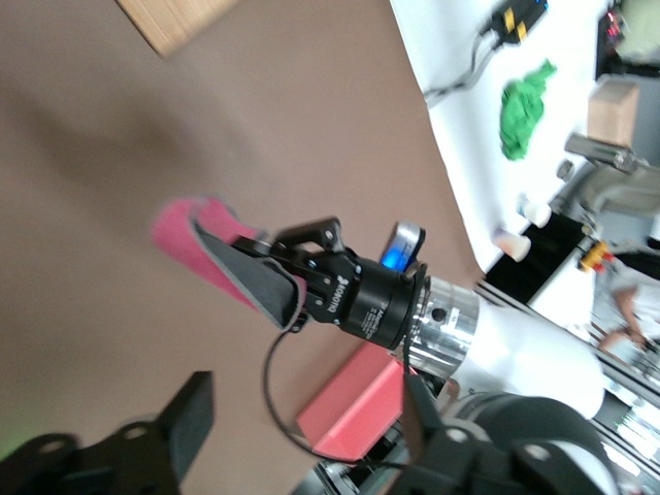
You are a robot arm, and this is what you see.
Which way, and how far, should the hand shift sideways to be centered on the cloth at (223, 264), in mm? left: 75 mm
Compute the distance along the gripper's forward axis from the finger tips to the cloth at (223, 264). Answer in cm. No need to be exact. 15 cm
